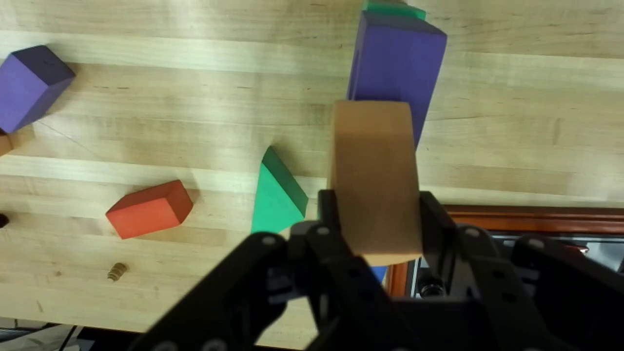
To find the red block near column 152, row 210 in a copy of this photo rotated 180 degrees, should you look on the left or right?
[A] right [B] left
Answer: A
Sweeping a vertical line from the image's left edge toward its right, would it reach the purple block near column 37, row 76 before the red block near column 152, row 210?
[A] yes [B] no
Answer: A
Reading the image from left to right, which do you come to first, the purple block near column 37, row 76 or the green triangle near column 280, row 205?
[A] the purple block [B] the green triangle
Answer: A
